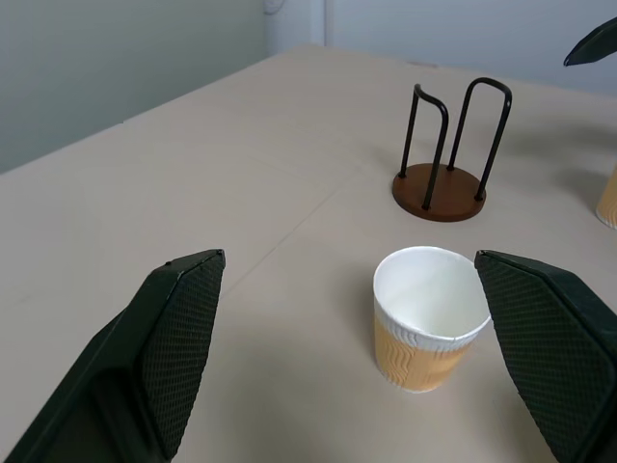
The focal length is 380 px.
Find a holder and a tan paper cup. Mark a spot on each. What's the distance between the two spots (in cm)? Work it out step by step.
Holder: at (453, 197), depth ≈ 40.3 cm
Tan paper cup: at (420, 340), depth ≈ 21.0 cm
Gap in the image plane ≈ 13.4 cm
Depth gap = 40.3 - 21.0 = 19.3 cm
Straight-line distance = √(gap in the image plane² + depth gap²) = √(13.4² + 19.3²) = 23.5 cm
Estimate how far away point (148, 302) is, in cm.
6.8
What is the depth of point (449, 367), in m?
0.24
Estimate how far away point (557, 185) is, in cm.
42.5
